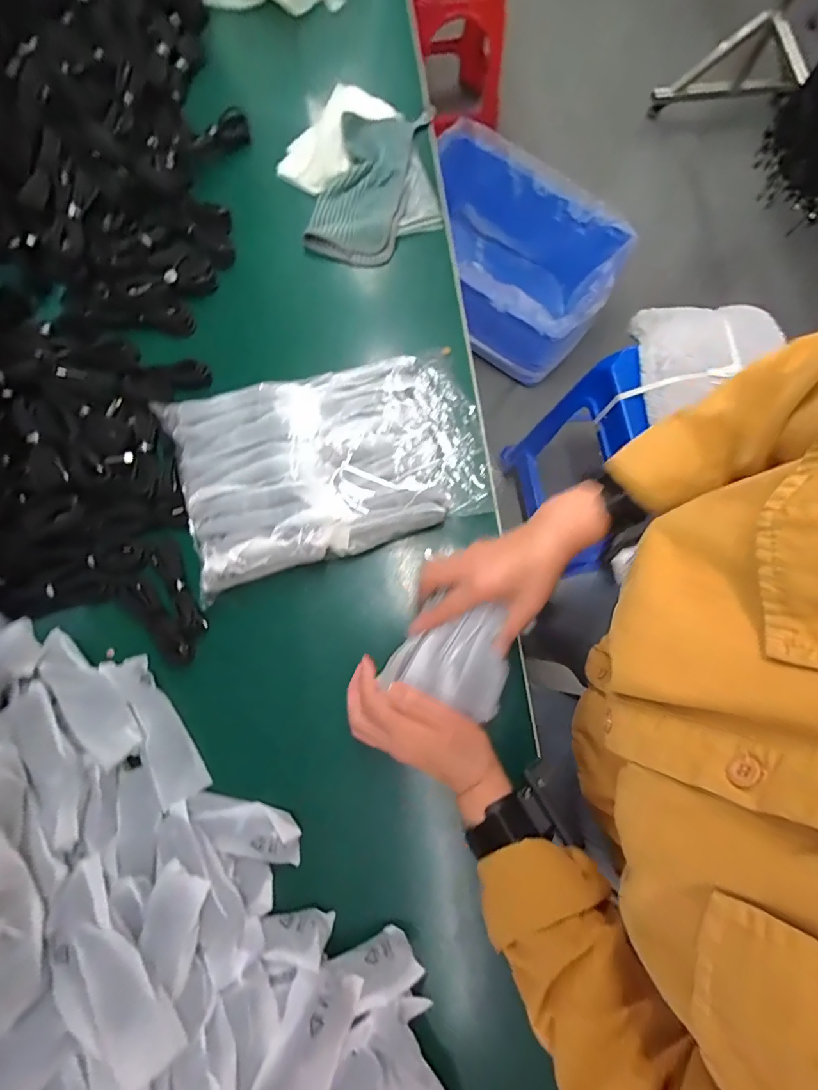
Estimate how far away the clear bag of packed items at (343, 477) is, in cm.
50.2
